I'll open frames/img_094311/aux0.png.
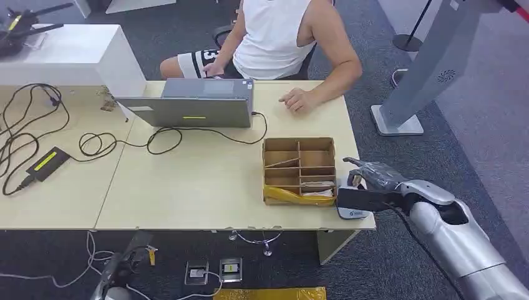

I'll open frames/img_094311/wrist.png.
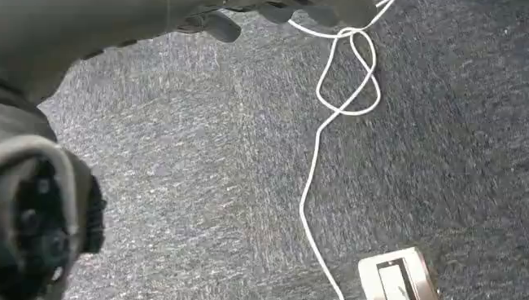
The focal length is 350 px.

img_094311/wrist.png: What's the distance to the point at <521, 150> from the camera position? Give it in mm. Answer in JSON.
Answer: {"answer_mm": 569}
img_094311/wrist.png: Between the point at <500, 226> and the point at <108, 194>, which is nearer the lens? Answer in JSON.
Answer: {"answer": "point at <500, 226>"}
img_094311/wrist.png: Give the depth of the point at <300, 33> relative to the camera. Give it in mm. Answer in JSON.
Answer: {"answer_mm": 810}
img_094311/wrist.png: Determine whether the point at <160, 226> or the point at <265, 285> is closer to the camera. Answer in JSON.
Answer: {"answer": "point at <265, 285>"}
